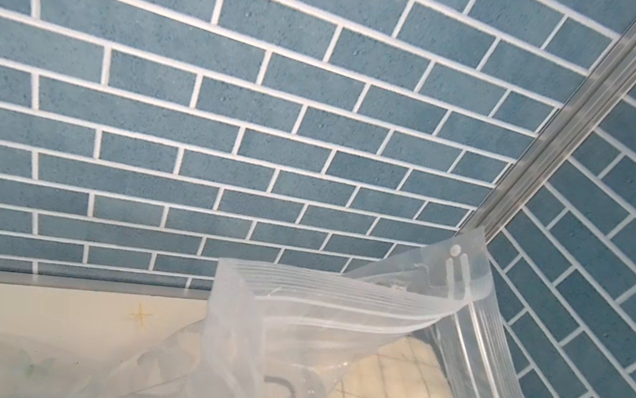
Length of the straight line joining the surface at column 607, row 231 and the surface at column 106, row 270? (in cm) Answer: 63.8cm.
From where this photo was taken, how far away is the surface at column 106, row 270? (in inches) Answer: 20.6in.
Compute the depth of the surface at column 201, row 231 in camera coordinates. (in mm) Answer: 540mm.
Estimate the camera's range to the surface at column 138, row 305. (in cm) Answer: 51.1cm.
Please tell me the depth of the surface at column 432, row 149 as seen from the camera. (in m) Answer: 0.584m.
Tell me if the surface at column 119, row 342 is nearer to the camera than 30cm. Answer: No.
